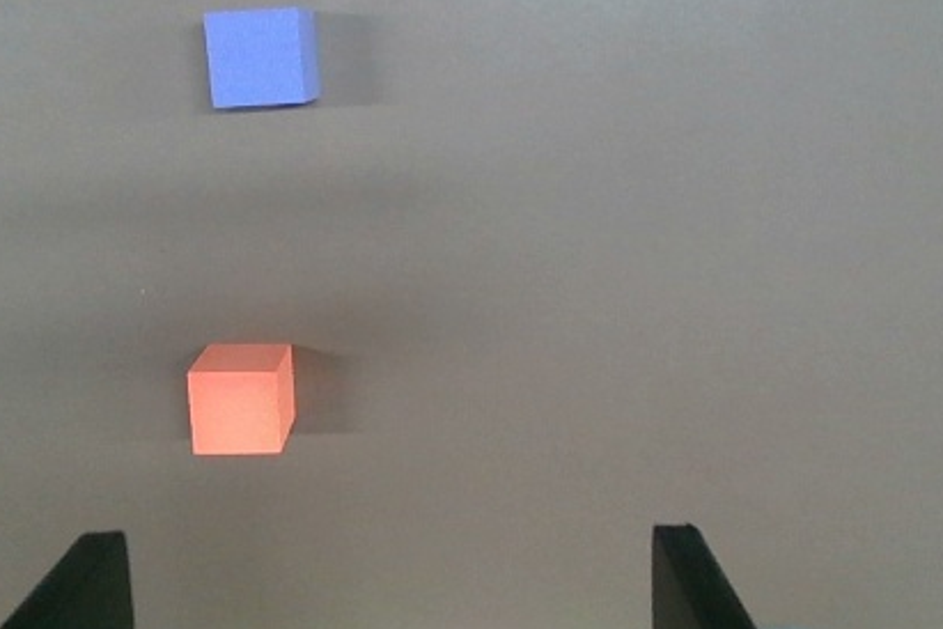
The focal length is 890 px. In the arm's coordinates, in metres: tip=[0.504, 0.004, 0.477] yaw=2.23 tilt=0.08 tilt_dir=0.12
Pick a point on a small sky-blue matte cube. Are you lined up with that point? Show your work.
Small sky-blue matte cube: at (258, 49)
Where the gripper would land: (457, 178)
Offset right in the picture ≈ -0.123 m
Offset up in the picture ≈ 0.091 m
Picture right, in the arm's axes = (cos(yaw), sin(yaw)) = (cos(2.23), sin(2.23)) = (-0.612, 0.790)
Picture up, in the arm's axes = (-sin(yaw), cos(yaw)) = (-0.790, -0.612)
Move = offset right · picture right + offset up · picture up = -0.123 · (-0.612, 0.790) + 0.091 · (-0.790, -0.612) = (0.003, -0.153) m
Target = tip + move = (0.504, 0.004) + (0.003, -0.153) = (0.507, -0.149) m
Distance to move = √(0.003² + (-0.153)²) = 0.153 m
Lined up (within 0.02 m)? 0.153 ≥ 0.02, so no
